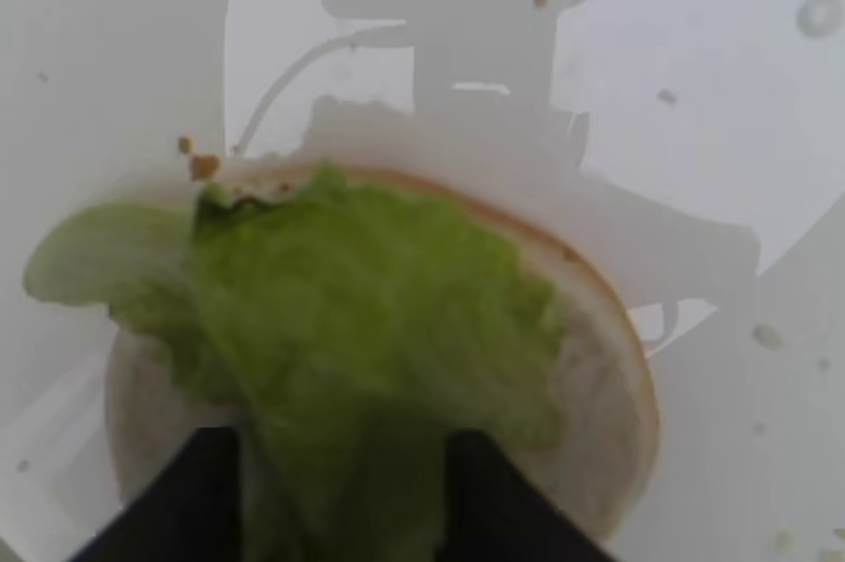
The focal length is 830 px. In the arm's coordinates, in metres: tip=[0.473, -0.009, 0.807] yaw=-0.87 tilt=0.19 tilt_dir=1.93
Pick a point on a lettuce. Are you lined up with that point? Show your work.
Lettuce: at (360, 324)
Spot straight below the gripper: (344, 495)
Error right in the image ≈ 0.002 m
Error up in the image ≈ 0.027 m
Image right, in the arm's axes = (cos(yaw), sin(yaw)) = (cos(-0.87), sin(-0.87)) = (0.645, -0.764)
Image up, in the arm's axes = (-sin(yaw), cos(yaw)) = (0.764, 0.645)
Move = error right × image right + error up × image up = 0.002 × (0.645, -0.764) + 0.027 × (0.764, 0.645) = (0.022, 0.016) m
New position = tip + move = (0.473, -0.009) + (0.022, 0.016) = (0.495, 0.007) m
Distance to move = √(0.022² + 0.016²) = 0.027 m
Lined up (within 0.02 m)? 0.027 ≥ 0.02, so no
